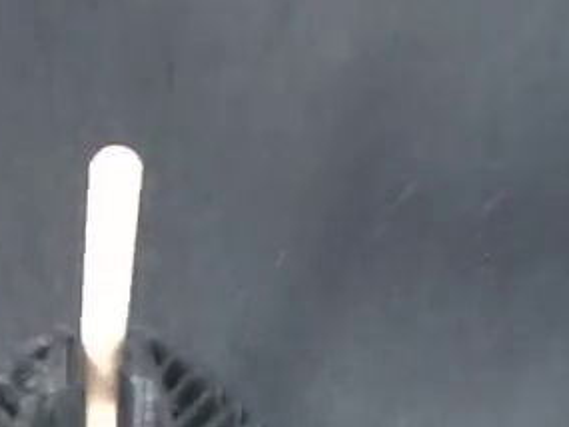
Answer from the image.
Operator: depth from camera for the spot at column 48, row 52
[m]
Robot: 0.173 meters
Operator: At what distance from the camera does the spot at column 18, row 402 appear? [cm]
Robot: 10.9 centimeters
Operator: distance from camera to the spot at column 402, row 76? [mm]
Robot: 181 millimeters
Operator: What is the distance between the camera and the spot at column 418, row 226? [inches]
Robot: 7.4 inches
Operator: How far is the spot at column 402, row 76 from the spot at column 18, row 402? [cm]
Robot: 10.4 centimeters
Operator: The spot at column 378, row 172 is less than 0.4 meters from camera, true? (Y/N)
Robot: Y
